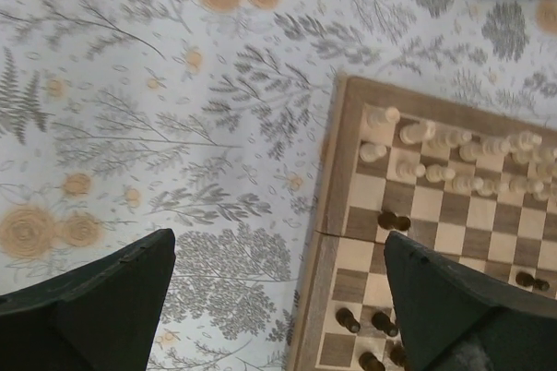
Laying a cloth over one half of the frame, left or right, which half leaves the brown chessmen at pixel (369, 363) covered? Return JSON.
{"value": "right"}
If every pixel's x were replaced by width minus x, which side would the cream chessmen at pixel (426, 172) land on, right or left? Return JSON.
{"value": "left"}
